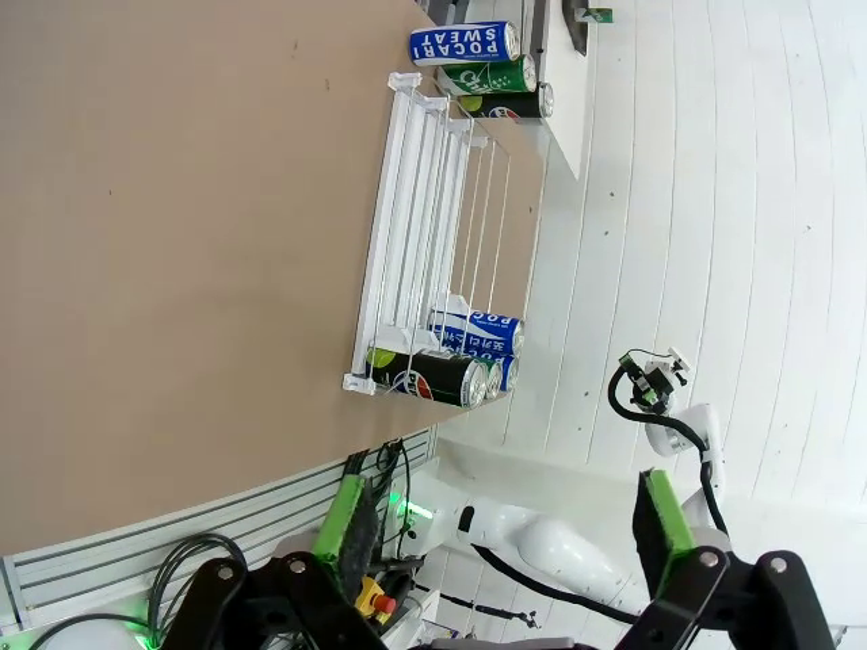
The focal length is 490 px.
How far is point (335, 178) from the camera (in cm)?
48.0
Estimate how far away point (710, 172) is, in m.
1.761
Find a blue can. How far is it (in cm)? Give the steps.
Position in the image: (495, 335)
Edges: (428, 325), (521, 340)
Size in pixels = √((521 - 428)² + (340 - 325)²) = 94 px
Real size ≈ 13.8 cm
Depth = focal length × real size / size in pixels = 490 × 13.8 / 94 = 71.9 cm
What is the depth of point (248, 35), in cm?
33.2
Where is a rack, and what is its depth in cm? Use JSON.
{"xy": [435, 142], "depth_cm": 63.8}
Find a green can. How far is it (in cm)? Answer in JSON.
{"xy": [501, 75], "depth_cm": 56.4}
